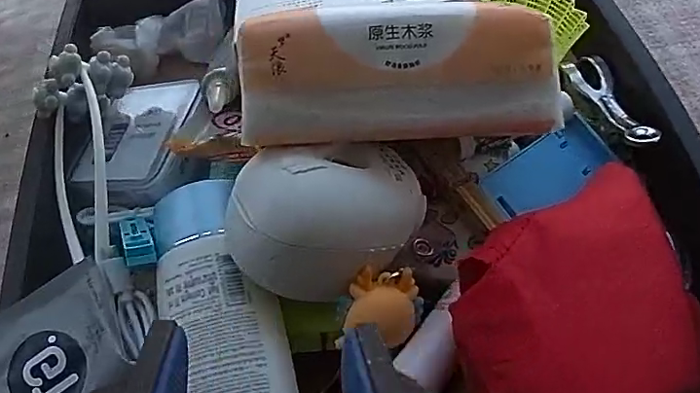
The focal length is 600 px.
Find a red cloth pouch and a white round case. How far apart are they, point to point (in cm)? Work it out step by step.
Red cloth pouch: pixel (573, 323), depth: about 17.2 cm
White round case: pixel (325, 221), depth: about 19.3 cm
Offset across the image: about 8.7 cm
Depth offset = 19.3 - 17.2 = 2.1 cm
Total distance = sqrt(offset across the image^2 + depth offset^2) = sqrt(8.7^2 + 2.1^2) = 8.9 cm
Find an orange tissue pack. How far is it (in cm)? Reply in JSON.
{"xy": [398, 80], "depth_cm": 19.1}
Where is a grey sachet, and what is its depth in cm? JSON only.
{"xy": [48, 362], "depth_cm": 22.5}
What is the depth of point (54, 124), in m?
0.312
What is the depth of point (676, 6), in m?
0.314
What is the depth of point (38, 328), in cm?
23.4
